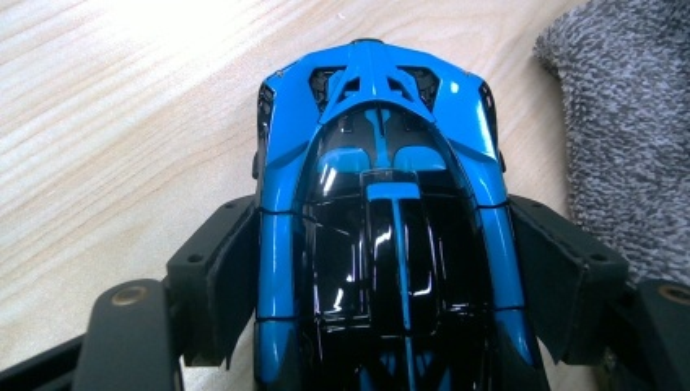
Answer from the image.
(1) Need depth of the folded grey towel near (627, 139) from the camera. In centimeters, please. A rough figure will do.
Solution: Looks like 11 centimeters.
(2) which one closer to camera, the spot at (155, 96) or the spot at (432, 82)?
Solution: The nearer one is the spot at (432, 82).
(3) How far away from the viewer does the spot at (165, 215) sit in centimeters? A rough figure will do.
Solution: I'd estimate 11 centimeters.
(4) How far does the camera sit from the spot at (223, 57) in centimeters? A rough figure will do.
Solution: 13 centimeters.
(5) Which one is deeper in the image, the spot at (586, 333) or the spot at (137, 225)?
Solution: I'd go with the spot at (137, 225).
(6) How far back from the lens is the spot at (451, 44) in centimeters? A rough figure will do.
Solution: Its depth is about 14 centimeters.
